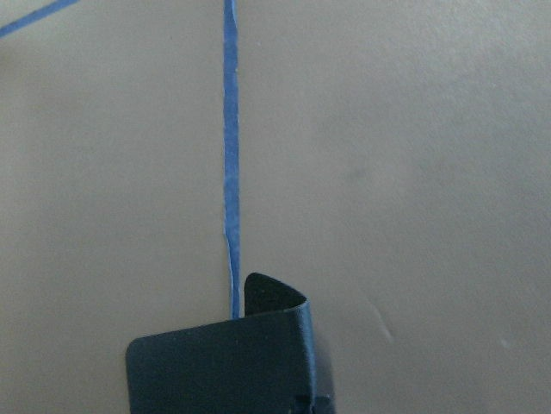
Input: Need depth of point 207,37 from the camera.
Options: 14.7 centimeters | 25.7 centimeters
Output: 25.7 centimeters
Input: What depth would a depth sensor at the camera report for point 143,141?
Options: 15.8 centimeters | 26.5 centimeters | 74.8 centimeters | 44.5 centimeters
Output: 26.5 centimeters
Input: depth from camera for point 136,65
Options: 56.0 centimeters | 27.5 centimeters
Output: 27.5 centimeters
